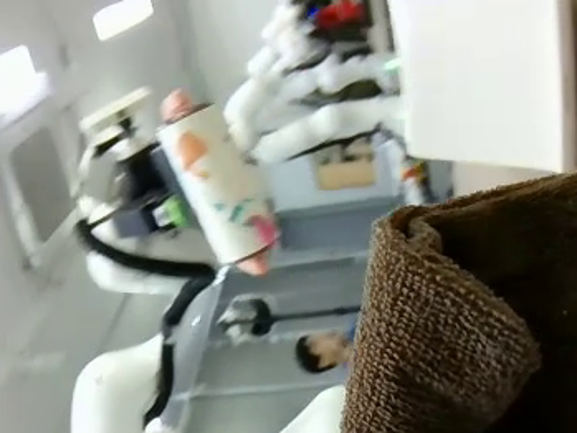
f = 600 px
I want to know how far the surface at x=420, y=137 is from the cloth near x=574, y=347. I need it in feet.
Answer:
Close to 0.9 feet.
From where the camera stands, is the surface at x=420, y=137 or the cloth near x=574, y=347 closer?
Answer:
Should be the cloth near x=574, y=347.
So how far is the surface at x=65, y=344 from the surface at x=526, y=71? I need it in feet.
Answer:
I get 9.8 feet.
Estimate depth: the surface at x=369, y=162. I need it in feet.
Answer:
I'd estimate 10.3 feet.
What's the 3D distance the surface at x=48, y=395 to the surface at x=61, y=291? I need it in feet.
Answer:
I get 1.9 feet.
If I'm looking through this camera, how far away is the surface at x=65, y=344? I need it in feet.
Answer:
9.6 feet.
Tell me how far into the scene the surface at x=55, y=280 sits, measured from the camera. I need it in feet.
Answer:
Looks like 9.7 feet.
